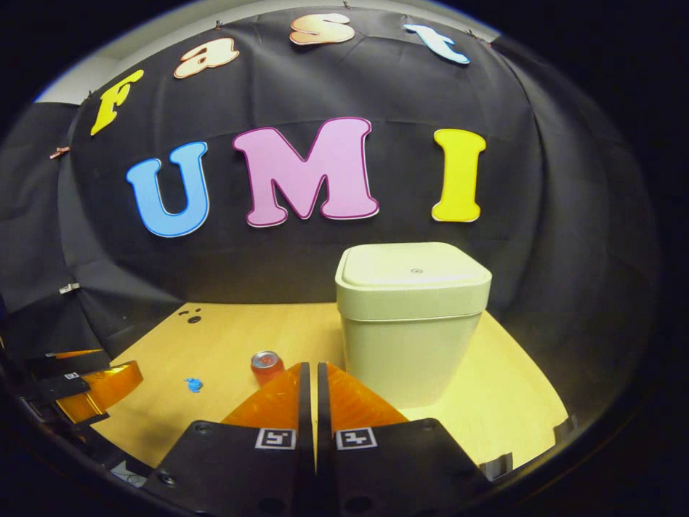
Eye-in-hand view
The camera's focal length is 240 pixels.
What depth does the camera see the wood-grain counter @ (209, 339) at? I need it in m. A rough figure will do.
0.57 m

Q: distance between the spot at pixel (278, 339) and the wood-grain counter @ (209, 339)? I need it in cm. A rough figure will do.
22 cm

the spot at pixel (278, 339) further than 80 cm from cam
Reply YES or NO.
NO

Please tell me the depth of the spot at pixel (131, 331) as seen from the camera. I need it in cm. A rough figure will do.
61 cm

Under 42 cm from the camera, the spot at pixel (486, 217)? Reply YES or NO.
NO

